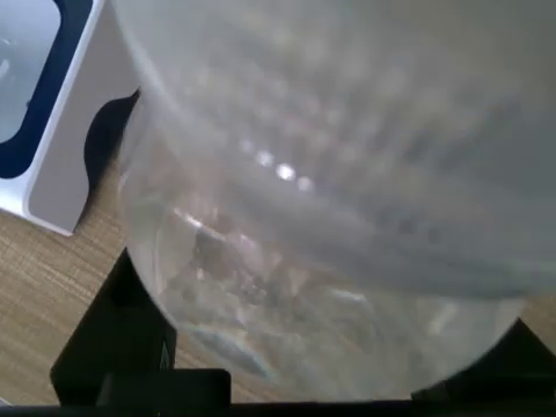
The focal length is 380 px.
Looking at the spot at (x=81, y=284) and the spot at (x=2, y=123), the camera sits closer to the spot at (x=2, y=123).
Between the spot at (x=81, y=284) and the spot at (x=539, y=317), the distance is 24.6 centimeters.
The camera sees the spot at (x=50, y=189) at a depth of 16.5 centimeters.
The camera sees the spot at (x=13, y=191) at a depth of 15.0 centimeters.
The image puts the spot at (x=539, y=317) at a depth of 21.5 centimeters.
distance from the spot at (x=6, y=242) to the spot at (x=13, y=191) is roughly 6.7 centimeters
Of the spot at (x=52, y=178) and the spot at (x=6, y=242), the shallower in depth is the spot at (x=52, y=178).
